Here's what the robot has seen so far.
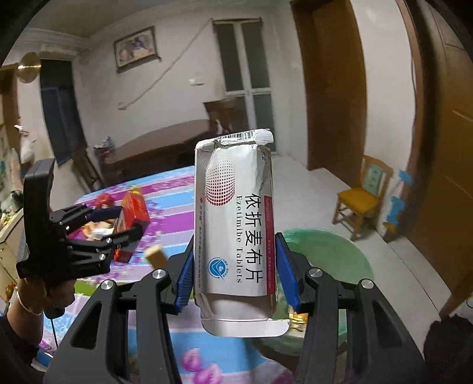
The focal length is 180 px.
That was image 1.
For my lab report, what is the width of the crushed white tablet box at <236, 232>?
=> 49 mm.
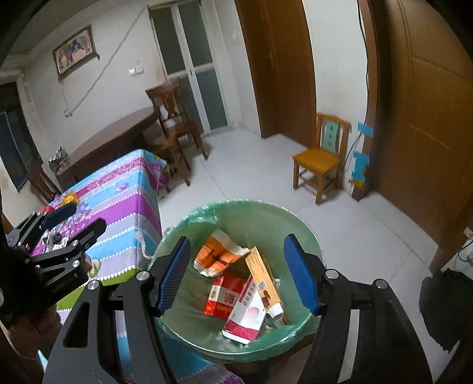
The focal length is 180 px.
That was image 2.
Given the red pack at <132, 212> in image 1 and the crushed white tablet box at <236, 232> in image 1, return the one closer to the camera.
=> The crushed white tablet box.
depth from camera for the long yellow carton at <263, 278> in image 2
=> 259 mm.
